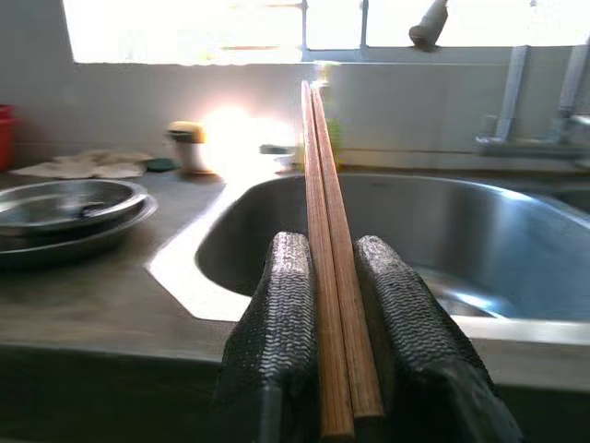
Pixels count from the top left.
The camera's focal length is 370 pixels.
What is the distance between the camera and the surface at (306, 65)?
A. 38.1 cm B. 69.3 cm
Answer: B.
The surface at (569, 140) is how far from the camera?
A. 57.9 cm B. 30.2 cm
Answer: A.
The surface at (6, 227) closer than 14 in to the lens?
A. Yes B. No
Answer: A.
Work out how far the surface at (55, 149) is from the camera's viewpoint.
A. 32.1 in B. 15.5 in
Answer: A.
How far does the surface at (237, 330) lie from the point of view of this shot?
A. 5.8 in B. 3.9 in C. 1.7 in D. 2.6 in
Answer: D.
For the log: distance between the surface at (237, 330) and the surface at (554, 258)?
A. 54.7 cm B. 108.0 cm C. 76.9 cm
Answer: A.
